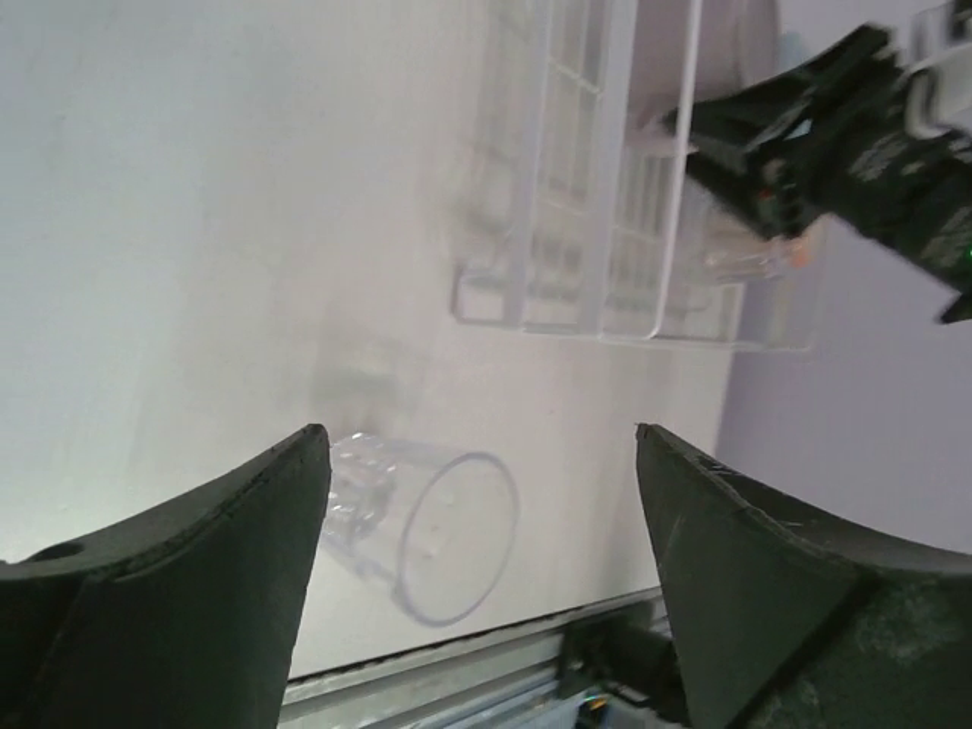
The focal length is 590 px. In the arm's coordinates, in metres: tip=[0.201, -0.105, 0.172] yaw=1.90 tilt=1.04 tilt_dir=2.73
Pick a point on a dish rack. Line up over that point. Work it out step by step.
Dish rack: at (555, 178)
Spot straight below the gripper: (196, 362)
Gap right in the picture ≈ 0.280 m
Gap up in the picture ≈ 0.103 m
Picture right, in the arm's axes = (cos(yaw), sin(yaw)) = (cos(1.90), sin(1.90)) = (-0.323, 0.946)
Picture up, in the arm's axes = (-sin(yaw), cos(yaw)) = (-0.946, -0.323)
Move = gap right × picture right + gap up × picture up = 0.280 × (-0.323, 0.946) + 0.103 × (-0.946, -0.323) = (-0.188, 0.232) m
Target = tip + move = (0.201, -0.105) + (-0.188, 0.232) = (0.013, 0.127) m
Distance to move = √((-0.188)² + 0.232²) = 0.299 m
Lined up to begin with (within 0.02 m)? 0.299 ≥ 0.02, so no
